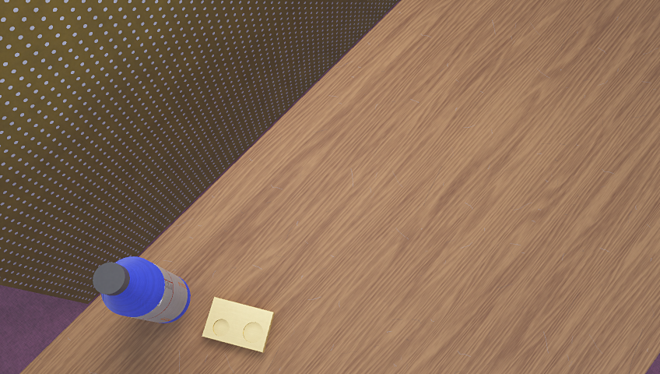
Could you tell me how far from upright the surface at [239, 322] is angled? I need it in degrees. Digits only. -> 90
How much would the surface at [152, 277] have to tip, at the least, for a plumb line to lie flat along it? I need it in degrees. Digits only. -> 26
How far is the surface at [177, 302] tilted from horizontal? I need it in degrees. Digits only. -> 90
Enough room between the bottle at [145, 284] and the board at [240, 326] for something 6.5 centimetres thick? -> no
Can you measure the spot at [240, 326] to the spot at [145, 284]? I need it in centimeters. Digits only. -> 15.3
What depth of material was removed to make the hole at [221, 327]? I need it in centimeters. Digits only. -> 0.5
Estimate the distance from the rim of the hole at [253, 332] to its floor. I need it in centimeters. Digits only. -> 0.4
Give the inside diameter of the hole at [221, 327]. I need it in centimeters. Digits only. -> 2.0
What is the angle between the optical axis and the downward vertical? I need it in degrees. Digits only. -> 18
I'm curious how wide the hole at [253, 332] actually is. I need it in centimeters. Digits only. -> 2.5
